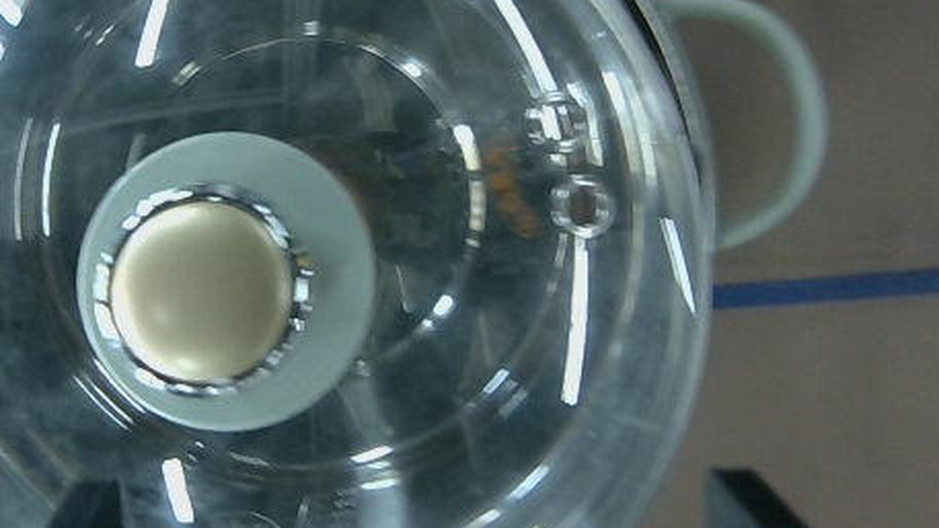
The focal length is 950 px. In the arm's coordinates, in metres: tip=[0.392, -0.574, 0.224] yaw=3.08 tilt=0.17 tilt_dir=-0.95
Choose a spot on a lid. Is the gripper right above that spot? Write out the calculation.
Lid: pixel (261, 192)
Where the gripper would land: (427, 313)
Gap right in the image ~ -0.030 m
Gap up in the image ~ 0.051 m
Image right, in the arm's axes = (cos(yaw), sin(yaw)) = (cos(3.08), sin(3.08)) = (-0.998, 0.062)
Image up, in the arm's axes = (-sin(yaw), cos(yaw)) = (-0.062, -0.998)
Move = gap right * image right + gap up * image up = -0.030 * (-0.998, 0.062) + 0.051 * (-0.062, -0.998) = (0.027, -0.053) m
Target = tip + move = (0.392, -0.574) + (0.027, -0.053) = (0.419, -0.627) m
Length of the move = sqrt(0.027**2 + (-0.053)**2) = 0.059 m
Lined up (within 0.02 m)? 0.059 >= 0.02, so no
